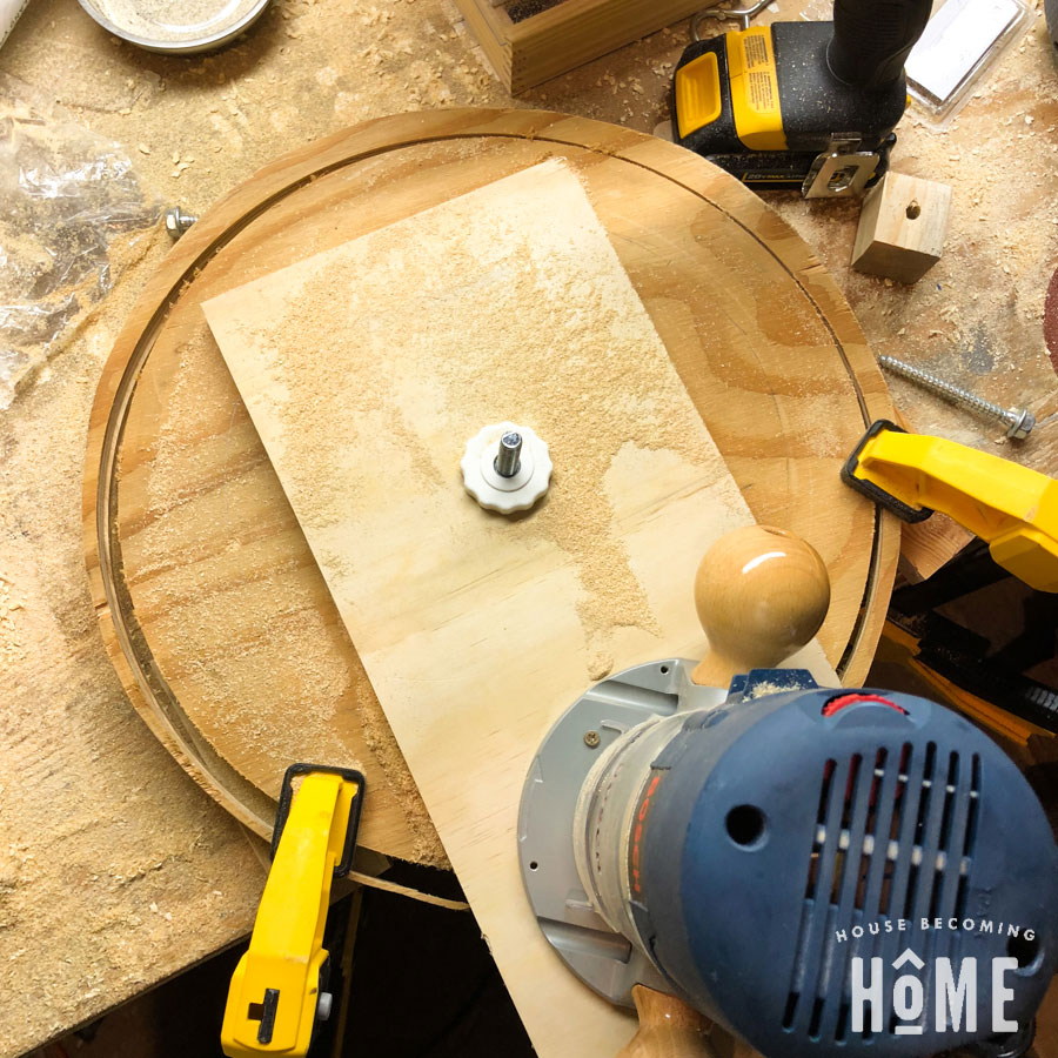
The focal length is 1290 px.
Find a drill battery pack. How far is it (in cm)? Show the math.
Location: (783, 112)
Endpoints: (675, 76), (891, 147)
Span in the image = √((891 - 675)² + (147 - 76)²) = 227 px
True span ≈ 12.0 cm
Distance from the camera = focal length × true span / span in the image = 1290 × 12.0 / 227 = 68.2 cm
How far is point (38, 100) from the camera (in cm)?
71.4
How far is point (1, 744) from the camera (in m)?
0.632
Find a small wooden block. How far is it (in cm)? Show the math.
Location: (902, 227)
Endpoints: (878, 274), (925, 180)
Span in the image = √((925 - 878)² + (274 - 180)²) = 105 px
True span ≈ 5.6 cm
Distance from the camera = focal length × true span / span in the image = 1290 × 5.6 / 105 = 68.8 cm
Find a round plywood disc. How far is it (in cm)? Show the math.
Location: (238, 528)
Endpoints: (96, 593), (814, 263)
Span in the image = √((814 - 96)² + (593 - 263)²) = 790 px
True span ≈ 37.5 cm
Distance from the camera = focal length × true span / span in the image = 1290 × 37.5 / 790 = 61.2 cm
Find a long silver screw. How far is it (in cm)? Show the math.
Location: (964, 397)
Endpoints: (878, 357), (1031, 429)
Span in the image = √((1031 - 878)² + (429 - 357)²) = 169 px
True span ≈ 9.0 cm
Distance from the camera = focal length × true span / span in the image = 1290 × 9.0 / 169 = 68.7 cm
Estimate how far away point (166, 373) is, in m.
0.613
